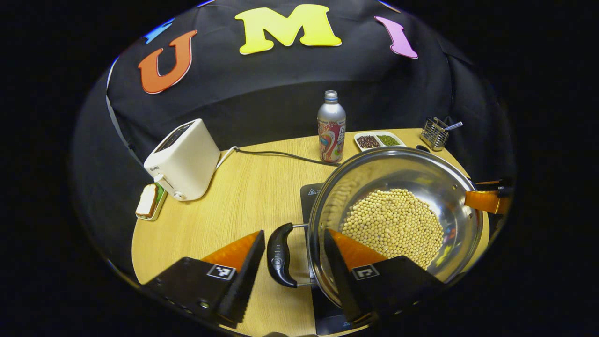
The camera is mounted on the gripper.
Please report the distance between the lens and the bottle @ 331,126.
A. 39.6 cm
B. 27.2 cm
B
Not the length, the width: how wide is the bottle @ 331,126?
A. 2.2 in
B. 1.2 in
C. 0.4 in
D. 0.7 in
A
